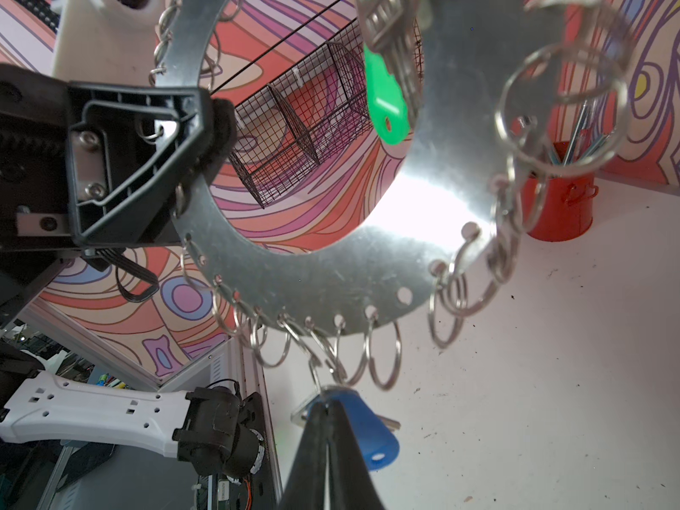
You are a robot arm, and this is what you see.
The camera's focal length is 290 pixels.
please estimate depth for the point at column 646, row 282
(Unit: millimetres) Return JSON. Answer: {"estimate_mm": 390}
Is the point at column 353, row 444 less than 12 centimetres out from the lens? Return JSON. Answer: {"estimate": true}
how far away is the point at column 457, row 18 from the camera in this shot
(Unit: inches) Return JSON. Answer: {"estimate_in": 2.6}
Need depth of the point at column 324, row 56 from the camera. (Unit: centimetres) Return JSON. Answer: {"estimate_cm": 50.7}
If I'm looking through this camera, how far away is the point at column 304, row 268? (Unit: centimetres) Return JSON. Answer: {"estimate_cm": 9.3}
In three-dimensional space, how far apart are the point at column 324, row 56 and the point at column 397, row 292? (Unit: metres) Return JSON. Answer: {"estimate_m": 0.548}
